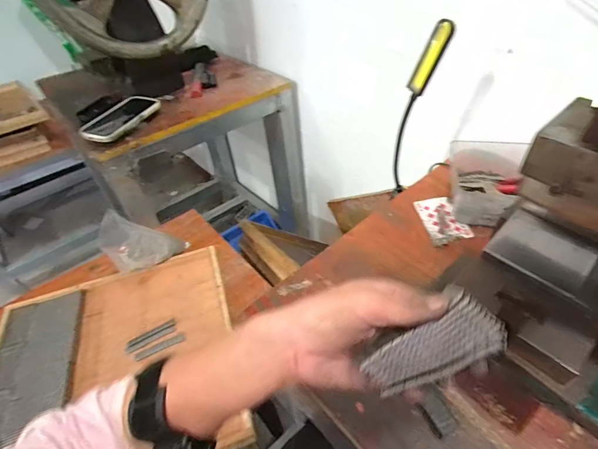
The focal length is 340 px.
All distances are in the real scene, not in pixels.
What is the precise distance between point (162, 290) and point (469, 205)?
616 millimetres

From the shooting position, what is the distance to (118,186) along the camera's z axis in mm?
805

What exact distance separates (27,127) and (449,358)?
1.413 metres

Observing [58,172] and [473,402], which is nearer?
[473,402]

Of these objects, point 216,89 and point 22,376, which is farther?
point 216,89

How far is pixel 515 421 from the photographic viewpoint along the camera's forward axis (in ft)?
0.964

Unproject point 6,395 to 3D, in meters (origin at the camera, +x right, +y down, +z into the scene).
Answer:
(-0.476, 0.280, 0.596)

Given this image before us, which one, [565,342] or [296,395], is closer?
[565,342]

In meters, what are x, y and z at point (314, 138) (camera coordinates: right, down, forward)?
(0.049, -0.267, 1.063)

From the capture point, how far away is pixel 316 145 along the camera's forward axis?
42.47 inches

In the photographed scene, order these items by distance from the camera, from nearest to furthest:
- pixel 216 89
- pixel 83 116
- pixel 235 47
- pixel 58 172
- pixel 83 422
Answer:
pixel 83 422
pixel 83 116
pixel 216 89
pixel 235 47
pixel 58 172

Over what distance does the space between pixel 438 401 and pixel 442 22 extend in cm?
38.3

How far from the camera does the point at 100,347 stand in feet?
2.187

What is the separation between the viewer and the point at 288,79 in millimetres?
931

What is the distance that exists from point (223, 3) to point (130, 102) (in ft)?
1.356

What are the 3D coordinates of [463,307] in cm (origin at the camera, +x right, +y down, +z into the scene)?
(10.6, 5.3, 21.2)

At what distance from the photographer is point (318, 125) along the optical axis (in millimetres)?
1034

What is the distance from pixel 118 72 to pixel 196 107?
0.778 feet

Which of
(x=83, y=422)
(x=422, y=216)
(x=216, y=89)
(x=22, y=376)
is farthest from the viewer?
(x=216, y=89)

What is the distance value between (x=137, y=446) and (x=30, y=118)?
4.113ft

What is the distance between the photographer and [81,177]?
179.2 centimetres

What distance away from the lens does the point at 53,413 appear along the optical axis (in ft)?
0.924

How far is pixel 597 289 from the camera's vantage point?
0.828 feet
